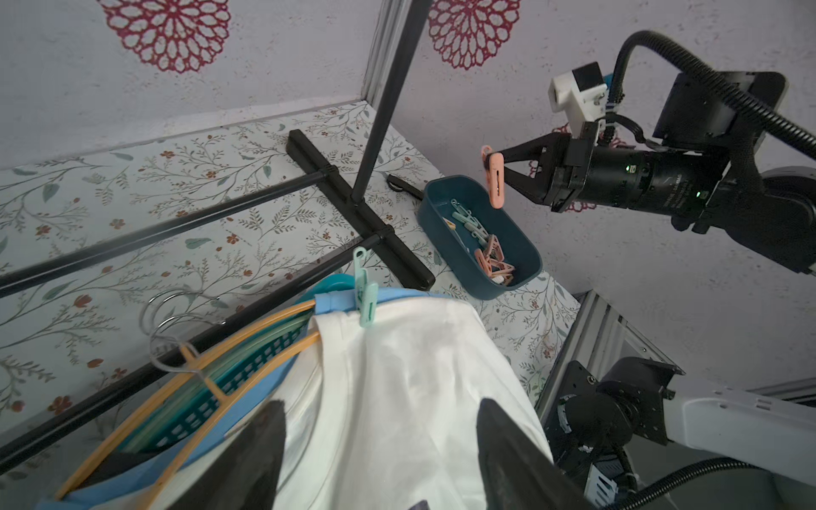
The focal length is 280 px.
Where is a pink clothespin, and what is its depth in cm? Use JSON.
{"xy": [495, 181], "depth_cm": 32.9}
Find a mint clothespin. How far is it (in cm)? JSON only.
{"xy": [366, 291], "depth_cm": 25.4}
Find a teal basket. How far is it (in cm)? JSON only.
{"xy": [230, 388], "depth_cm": 22.9}
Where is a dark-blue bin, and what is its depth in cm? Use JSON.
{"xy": [430, 216], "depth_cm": 53.1}
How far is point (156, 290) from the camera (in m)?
0.355
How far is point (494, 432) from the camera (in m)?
0.076
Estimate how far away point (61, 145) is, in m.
0.414
